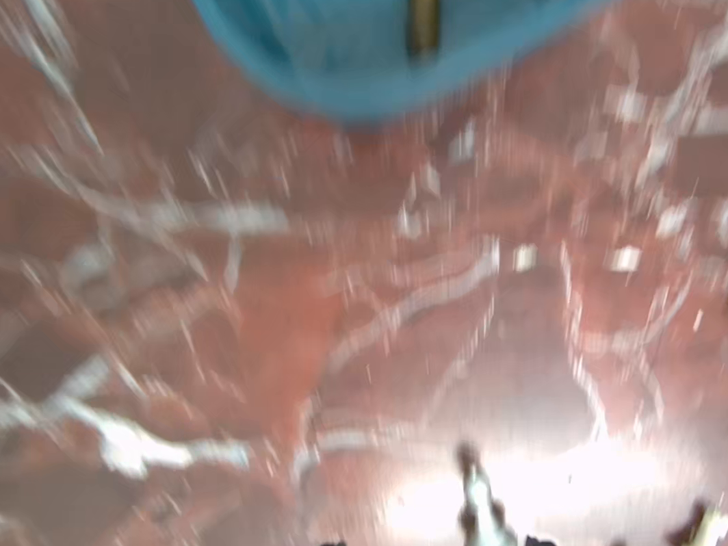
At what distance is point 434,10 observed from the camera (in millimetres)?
197

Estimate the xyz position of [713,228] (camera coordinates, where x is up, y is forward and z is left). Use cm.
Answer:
(2.0, 20.2, -17.0)

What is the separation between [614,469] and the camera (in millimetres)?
209

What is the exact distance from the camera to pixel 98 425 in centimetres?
22.9

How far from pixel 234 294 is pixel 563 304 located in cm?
15.5

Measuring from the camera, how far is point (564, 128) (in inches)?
8.16

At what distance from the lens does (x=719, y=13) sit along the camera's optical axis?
199 mm

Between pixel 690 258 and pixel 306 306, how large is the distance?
187 millimetres

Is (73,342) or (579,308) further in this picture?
(73,342)

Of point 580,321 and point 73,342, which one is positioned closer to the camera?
point 580,321

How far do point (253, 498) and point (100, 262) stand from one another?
12.3cm

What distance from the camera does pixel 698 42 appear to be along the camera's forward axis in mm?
201

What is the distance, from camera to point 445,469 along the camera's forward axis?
21.6 cm

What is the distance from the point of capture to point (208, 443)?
22.5 cm

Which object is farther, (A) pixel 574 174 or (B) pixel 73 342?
(B) pixel 73 342

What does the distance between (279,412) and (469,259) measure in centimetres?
11.2

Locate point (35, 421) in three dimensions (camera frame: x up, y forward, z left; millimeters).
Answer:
(-65, 231, 147)

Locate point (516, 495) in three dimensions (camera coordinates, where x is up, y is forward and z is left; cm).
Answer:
(-10.3, 21.3, -7.6)

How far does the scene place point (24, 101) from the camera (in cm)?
22.8

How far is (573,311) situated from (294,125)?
0.503ft

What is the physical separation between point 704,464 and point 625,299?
0.091m
